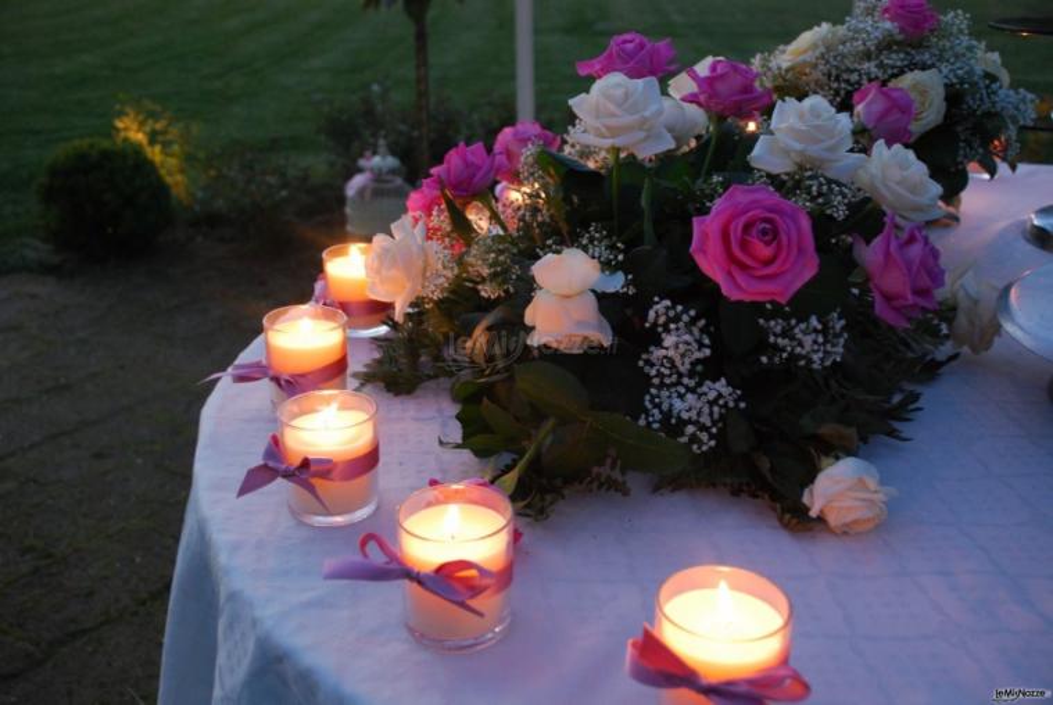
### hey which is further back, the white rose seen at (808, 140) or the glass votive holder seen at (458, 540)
The white rose.

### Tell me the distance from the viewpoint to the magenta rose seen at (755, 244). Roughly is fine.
1061 mm.

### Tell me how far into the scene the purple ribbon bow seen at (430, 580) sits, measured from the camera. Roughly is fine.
964 mm.

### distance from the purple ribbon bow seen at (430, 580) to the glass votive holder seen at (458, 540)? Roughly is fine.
32 mm.

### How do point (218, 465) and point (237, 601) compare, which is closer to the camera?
Point (237, 601).

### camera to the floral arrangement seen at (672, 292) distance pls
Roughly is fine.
1171 mm.

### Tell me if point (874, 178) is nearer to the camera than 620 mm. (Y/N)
N.

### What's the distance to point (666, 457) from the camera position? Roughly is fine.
1086 mm.

